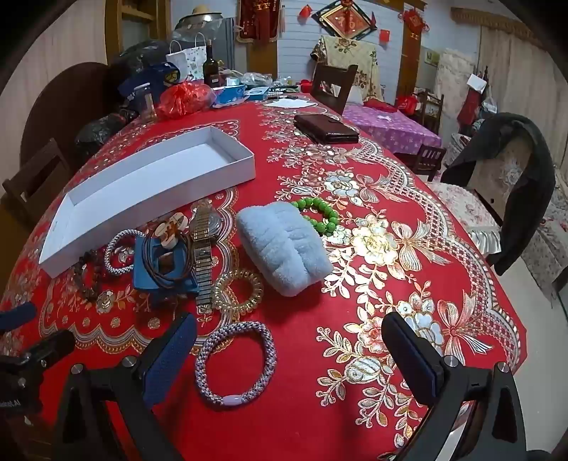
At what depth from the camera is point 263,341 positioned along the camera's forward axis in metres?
0.14

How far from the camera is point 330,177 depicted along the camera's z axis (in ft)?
0.93

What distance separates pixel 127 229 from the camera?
199mm

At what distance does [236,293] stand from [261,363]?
0.06m

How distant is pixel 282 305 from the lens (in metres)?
0.16

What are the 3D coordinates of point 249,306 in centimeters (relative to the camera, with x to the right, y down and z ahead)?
(-2.7, 4.2, 16.3)

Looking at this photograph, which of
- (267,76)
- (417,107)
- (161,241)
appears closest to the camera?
(161,241)

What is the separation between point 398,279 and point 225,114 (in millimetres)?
650

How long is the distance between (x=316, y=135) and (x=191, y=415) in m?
0.46

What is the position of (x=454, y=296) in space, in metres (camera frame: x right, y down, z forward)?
(0.161, 0.043, 0.161)

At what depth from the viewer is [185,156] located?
0.35 m

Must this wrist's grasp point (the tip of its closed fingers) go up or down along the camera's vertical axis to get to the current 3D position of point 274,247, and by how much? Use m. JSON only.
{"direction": "up", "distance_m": 0.039}

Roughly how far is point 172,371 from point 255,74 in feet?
4.01

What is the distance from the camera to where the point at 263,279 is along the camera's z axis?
179 millimetres

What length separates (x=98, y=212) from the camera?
0.817ft

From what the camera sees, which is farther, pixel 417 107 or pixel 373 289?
pixel 417 107

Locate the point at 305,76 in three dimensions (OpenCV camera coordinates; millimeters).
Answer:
(261, -2284, 2154)

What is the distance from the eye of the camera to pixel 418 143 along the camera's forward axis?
1631mm

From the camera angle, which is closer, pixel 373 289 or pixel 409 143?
pixel 373 289

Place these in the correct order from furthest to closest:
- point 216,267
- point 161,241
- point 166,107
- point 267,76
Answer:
point 267,76
point 166,107
point 216,267
point 161,241

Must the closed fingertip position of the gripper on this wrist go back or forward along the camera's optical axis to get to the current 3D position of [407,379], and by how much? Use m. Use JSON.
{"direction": "back", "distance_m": 0.057}

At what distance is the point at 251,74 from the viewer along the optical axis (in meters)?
0.83

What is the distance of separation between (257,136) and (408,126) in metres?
2.09

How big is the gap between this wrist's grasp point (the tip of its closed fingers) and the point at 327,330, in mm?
41

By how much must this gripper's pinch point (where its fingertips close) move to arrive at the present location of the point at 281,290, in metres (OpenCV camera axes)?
(-0.004, -0.010, 0.020)

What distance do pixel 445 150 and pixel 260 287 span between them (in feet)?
5.69

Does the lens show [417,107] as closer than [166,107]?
No
